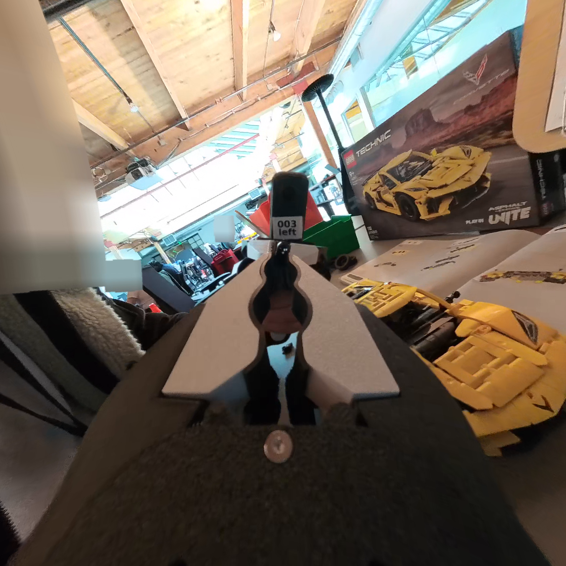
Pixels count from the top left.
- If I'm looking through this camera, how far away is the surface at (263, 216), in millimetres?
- Somewhere near 1248mm.
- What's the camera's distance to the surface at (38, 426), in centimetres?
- Approximately 23.3cm.
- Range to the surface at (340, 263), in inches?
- Around 24.6in.
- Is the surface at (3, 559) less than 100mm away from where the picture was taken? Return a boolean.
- false
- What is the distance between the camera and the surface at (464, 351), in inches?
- Around 7.3in.
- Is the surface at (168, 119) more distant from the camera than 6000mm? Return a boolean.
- false
